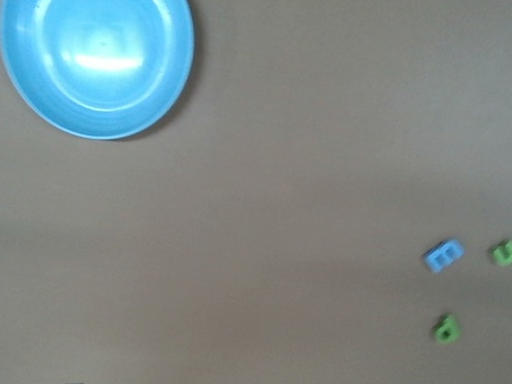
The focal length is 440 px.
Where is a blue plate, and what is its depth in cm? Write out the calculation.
Position in the image: (96, 42)
Edge pixels: (1, 54), (192, 54)
Apparent size = 192 − 1 = 191 px
Actual size ≈ 19.7 cm
Depth = focal length × actual size ÷ apparent size = 440 × 19.7 ÷ 191 = 45.4 cm
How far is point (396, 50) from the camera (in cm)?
45.4
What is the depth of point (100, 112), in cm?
47.5
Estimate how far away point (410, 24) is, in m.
0.447
